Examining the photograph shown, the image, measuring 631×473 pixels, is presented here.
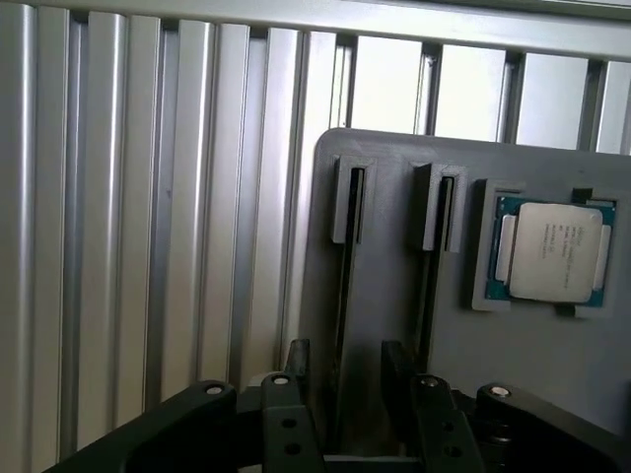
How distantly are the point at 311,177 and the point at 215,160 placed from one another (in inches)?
1.79

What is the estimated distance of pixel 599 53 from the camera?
18.2 cm

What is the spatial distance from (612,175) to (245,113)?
17.3 cm

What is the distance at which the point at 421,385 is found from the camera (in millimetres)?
105

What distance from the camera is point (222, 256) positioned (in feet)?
0.60

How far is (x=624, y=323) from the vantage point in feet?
0.60

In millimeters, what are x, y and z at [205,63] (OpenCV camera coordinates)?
(-50, -82, 177)

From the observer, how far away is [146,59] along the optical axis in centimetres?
17.6

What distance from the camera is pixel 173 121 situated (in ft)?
0.59

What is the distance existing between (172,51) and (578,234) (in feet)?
0.65

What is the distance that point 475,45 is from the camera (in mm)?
181

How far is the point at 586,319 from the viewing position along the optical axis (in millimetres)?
183

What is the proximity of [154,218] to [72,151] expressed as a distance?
0.05m

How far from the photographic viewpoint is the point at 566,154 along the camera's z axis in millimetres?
177

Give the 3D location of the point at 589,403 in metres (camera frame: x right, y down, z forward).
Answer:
(0.133, 0.079, 0.186)

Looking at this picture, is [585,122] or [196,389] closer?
[196,389]

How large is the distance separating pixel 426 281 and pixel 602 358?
0.325ft

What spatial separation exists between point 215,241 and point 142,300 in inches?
1.76

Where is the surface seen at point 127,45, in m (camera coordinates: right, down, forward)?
(-0.086, -0.090, 0.176)

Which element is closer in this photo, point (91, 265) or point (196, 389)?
point (196, 389)

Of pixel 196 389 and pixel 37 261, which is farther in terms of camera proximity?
pixel 37 261
